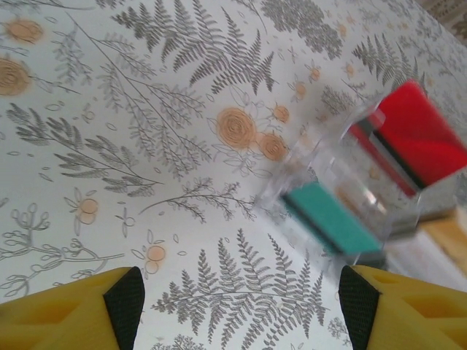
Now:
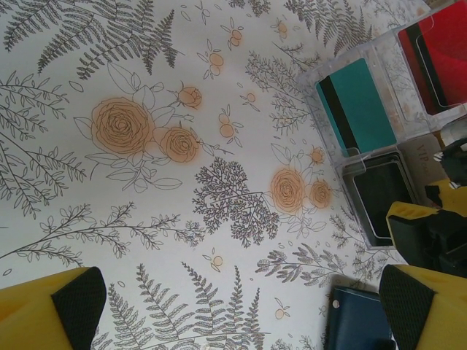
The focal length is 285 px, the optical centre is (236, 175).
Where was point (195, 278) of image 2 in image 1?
[276, 248]
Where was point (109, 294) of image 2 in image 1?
[218, 245]
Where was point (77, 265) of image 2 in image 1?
[201, 219]
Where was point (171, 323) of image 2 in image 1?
[257, 278]
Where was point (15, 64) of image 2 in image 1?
[178, 80]
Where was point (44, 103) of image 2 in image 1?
[191, 106]
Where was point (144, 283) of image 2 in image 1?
[241, 243]
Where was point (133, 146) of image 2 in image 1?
[241, 143]
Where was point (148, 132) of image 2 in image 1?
[252, 135]
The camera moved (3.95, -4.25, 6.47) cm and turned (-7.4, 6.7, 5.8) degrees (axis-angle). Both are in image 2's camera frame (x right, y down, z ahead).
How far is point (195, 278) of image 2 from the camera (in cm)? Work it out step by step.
Same point in image 1: (276, 248)
Lens distortion: small
Corrected for the turn = (276, 248) rotated by (7.4, -6.7, -5.8) degrees = (247, 207)
Disparity in y = 207 - 278 = -71 px
Pixels from centre = 207 - 175 = 32 px
Depth = (focal length × move down - pixels from centre × move ahead) / disparity = (285 × (-4.25) - 32 × 6.47) / (-71) = (-1211.25 - 207.04) / (-71) = -1418.29 / (-71) = 20.0 cm
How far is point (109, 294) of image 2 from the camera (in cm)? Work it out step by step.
Same point in image 1: (218, 245)
Lens distortion: small
Corrected for the turn = (218, 245) rotated by (7.4, -6.7, -5.8) degrees = (190, 211)
Disparity in y = 211 - 294 = -83 px
Pixels from centre = 211 - 175 = 36 px
Depth = (focal length × move down - pixels from centre × move ahead) / disparity = (285 × (-4.25) - 36 × 6.47) / (-83) = (-1211.25 - 232.92) / (-83) = -1444.17 / (-83) = 17.4 cm
